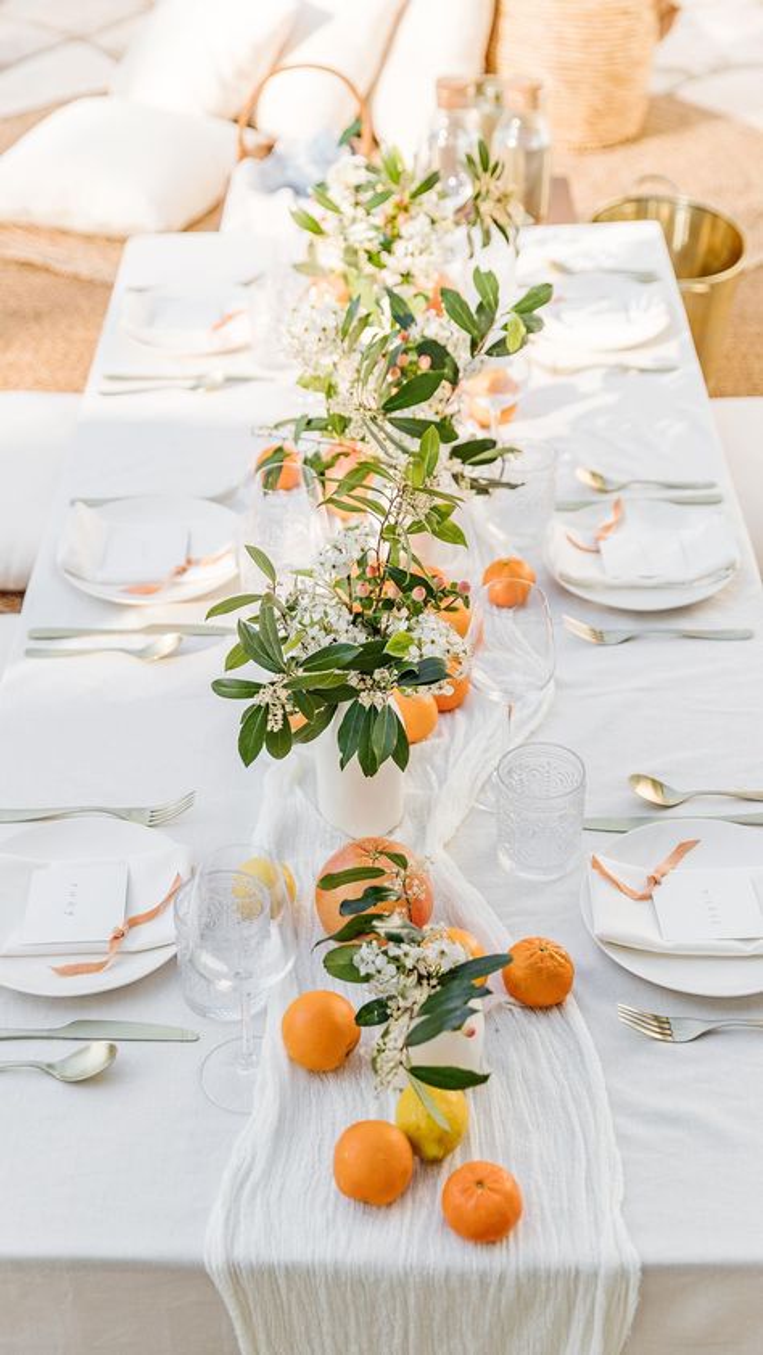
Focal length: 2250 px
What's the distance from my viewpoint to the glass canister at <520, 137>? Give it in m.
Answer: about 3.250 m
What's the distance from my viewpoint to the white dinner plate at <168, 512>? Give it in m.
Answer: about 2.608 m
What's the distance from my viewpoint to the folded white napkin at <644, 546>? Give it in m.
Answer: about 2.520 m
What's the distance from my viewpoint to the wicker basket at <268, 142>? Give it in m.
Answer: about 3.973 m
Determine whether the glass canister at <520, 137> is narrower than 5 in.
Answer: yes
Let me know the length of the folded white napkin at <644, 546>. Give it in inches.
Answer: about 8.2 in
